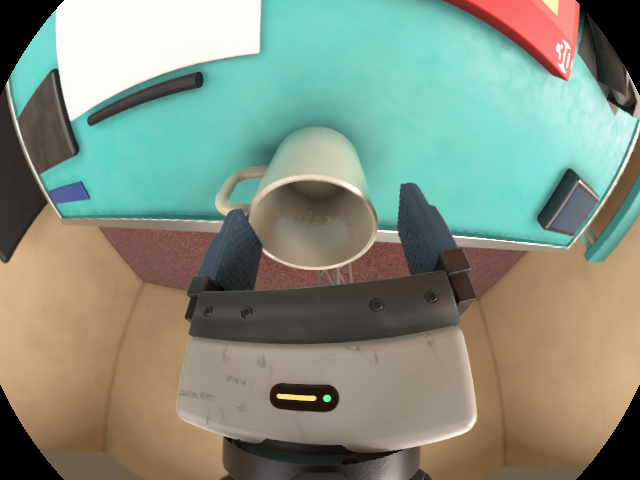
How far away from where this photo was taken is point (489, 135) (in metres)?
0.157

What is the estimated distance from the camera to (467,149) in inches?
6.88

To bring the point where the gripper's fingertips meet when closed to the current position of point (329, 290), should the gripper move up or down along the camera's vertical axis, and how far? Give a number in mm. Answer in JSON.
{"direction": "down", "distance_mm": 30}

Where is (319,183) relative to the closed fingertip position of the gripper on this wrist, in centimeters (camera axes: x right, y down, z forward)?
(-0.2, -4.5, 8.3)

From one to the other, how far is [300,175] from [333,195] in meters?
0.120

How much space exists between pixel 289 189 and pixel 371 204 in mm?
120

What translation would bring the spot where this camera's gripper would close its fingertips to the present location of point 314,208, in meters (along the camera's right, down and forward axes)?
(-0.007, -0.019, 0.086)

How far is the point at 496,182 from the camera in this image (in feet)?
0.653

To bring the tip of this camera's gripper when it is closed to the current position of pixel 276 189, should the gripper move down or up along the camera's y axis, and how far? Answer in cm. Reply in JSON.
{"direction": "up", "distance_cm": 3.4}

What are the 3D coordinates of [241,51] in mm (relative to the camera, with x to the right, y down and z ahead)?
(-63, -150, 113)

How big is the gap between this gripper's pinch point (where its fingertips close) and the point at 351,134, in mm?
100

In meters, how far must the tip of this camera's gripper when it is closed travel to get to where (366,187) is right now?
0.034

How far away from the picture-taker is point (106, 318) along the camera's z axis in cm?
131.2

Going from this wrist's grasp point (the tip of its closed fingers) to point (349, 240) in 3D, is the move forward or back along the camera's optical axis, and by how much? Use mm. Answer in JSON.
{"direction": "forward", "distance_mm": 41}

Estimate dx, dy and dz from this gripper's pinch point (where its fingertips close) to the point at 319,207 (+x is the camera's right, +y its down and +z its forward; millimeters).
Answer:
(-2, -20, 87)

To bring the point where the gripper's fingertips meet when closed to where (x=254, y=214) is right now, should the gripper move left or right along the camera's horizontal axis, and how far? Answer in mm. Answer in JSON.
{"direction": "left", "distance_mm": 46}

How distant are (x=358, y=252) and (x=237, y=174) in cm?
12.3

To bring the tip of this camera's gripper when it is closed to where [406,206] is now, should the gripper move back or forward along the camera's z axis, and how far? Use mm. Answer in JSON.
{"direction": "back", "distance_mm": 28}

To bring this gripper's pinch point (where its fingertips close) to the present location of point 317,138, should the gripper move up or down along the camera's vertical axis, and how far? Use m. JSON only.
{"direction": "up", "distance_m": 0.063}

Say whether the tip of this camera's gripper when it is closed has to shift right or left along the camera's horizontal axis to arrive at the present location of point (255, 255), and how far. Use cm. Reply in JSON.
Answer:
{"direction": "left", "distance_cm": 4.4}
